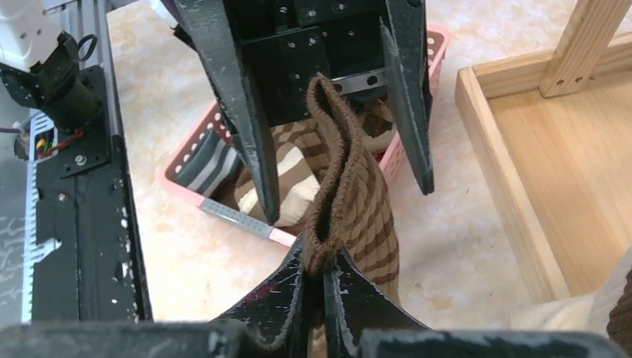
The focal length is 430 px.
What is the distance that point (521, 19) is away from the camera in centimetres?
57.1

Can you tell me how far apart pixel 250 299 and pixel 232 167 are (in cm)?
40.8

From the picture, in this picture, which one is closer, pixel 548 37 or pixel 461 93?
pixel 461 93

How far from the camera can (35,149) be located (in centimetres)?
61.3

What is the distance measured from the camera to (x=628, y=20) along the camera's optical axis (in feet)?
1.757

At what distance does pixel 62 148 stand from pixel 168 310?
0.973 ft

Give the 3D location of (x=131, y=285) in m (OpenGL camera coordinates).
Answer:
(-0.202, -0.116, -0.478)

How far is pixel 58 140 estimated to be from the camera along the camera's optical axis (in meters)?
0.602

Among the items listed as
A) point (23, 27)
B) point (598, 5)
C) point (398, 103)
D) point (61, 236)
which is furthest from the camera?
point (61, 236)

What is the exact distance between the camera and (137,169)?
0.565 m

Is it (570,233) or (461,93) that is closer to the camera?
(570,233)

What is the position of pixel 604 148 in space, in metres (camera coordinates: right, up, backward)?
(0.309, 0.033, -0.446)

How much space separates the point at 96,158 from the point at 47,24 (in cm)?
16.9

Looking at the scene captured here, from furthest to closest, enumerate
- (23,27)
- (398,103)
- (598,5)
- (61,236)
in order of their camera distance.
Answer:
1. (61,236)
2. (23,27)
3. (598,5)
4. (398,103)

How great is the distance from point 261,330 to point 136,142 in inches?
22.56

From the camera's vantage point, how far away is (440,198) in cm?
46.0

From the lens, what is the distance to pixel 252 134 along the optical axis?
175mm

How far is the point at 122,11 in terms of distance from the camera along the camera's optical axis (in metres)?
0.754

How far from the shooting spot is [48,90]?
52.7cm

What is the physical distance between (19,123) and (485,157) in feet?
2.127

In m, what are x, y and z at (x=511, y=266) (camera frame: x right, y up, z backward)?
(0.190, -0.085, -0.409)

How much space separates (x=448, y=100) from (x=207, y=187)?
0.997 ft

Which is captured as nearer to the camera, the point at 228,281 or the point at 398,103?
the point at 398,103
